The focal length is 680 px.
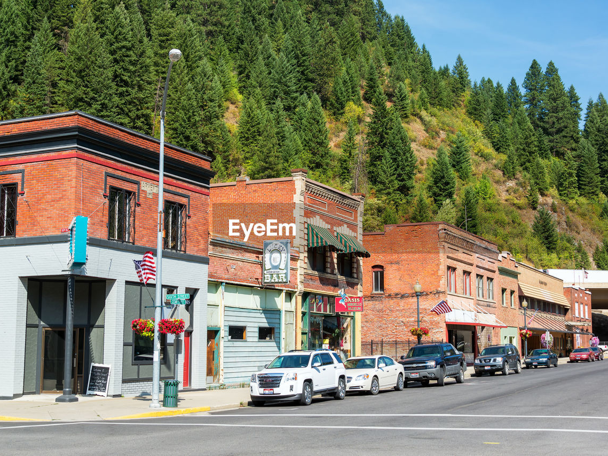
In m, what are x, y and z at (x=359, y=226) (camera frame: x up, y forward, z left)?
(0.11, 41.17, -3.37)

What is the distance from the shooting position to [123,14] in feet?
242

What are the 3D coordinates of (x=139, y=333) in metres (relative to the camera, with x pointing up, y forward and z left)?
(-3.66, 23.53, 5.67)

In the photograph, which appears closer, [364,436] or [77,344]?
[364,436]

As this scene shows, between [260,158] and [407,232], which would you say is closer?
[407,232]

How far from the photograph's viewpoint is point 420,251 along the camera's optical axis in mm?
47936

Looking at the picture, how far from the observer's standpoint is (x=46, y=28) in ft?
257

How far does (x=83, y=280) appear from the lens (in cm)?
2433

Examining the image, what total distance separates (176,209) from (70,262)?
5.90 m

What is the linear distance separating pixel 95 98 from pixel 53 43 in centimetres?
2268

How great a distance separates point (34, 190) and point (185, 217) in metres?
6.08

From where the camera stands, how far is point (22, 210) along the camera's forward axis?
76.4 ft

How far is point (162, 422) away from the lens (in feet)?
57.9

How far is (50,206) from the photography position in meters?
22.8

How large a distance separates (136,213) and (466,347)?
33460mm

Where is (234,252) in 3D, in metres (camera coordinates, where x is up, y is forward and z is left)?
(-1.08, 30.12, 3.09)

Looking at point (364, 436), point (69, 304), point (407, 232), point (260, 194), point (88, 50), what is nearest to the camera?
point (364, 436)

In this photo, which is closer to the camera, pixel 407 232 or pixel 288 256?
pixel 288 256

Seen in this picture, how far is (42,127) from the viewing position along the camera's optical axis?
23287 millimetres

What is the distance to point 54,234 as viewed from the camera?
887 inches

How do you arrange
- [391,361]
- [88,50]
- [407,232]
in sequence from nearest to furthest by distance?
1. [391,361]
2. [407,232]
3. [88,50]

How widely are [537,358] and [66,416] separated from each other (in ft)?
130

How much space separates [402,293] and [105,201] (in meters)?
27.9
